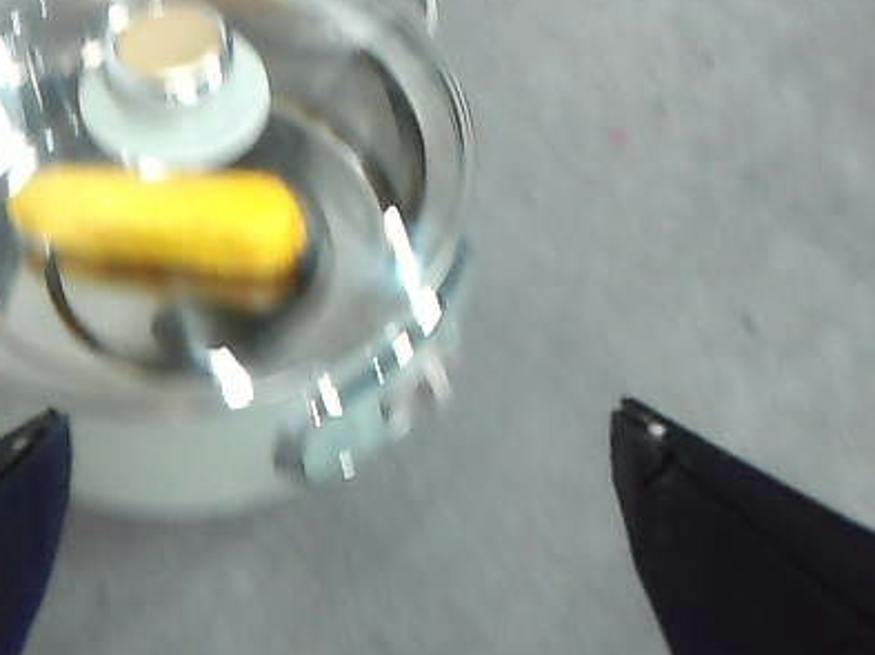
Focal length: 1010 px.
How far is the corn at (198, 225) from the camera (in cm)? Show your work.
True size ≈ 13.2 cm
Endpoints: (11, 217), (304, 230)
Size in the image = √((304 - 11)² + (230 - 217)²) = 293 px
Distance from the camera = focal length · true size / size in the image = 1010 · 13.2 / 293 = 45.5 cm
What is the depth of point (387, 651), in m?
0.439
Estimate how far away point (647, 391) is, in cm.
51.0
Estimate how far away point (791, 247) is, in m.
0.559
